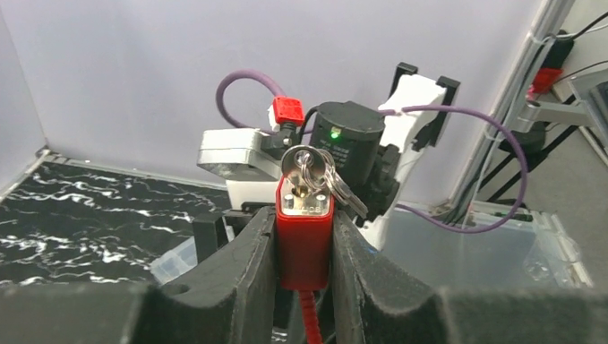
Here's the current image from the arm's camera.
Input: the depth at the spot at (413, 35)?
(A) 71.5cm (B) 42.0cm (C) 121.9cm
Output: A
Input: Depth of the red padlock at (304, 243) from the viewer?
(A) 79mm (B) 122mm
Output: B
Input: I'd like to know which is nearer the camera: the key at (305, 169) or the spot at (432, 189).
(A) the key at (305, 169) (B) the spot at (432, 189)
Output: A
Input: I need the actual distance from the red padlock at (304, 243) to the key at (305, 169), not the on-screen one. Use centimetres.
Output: 2.3cm
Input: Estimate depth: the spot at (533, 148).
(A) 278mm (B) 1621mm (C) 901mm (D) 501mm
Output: B
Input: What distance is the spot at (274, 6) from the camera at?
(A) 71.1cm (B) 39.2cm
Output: A
